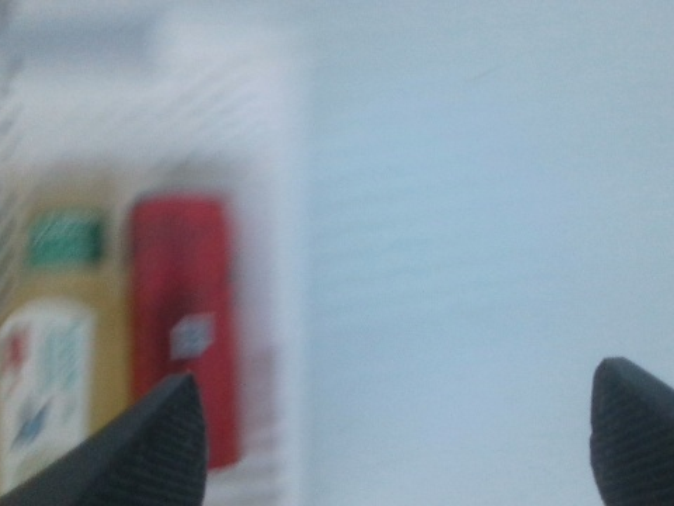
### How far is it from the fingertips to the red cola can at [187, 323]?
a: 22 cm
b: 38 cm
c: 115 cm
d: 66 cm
a

